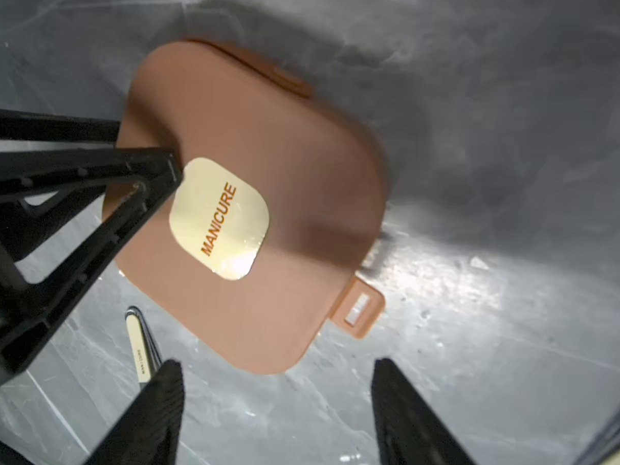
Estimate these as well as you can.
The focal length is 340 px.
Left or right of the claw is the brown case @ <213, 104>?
Left
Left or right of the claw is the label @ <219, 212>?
Left
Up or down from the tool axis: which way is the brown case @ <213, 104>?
Up
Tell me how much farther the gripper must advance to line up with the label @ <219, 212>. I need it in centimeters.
5.0 centimetres
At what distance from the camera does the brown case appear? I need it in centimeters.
12.3 centimetres
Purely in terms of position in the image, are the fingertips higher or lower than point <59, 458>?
Higher
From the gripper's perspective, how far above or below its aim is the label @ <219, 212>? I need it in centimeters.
Up: 2.1 centimetres
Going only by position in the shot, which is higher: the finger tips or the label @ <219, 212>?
The label @ <219, 212>
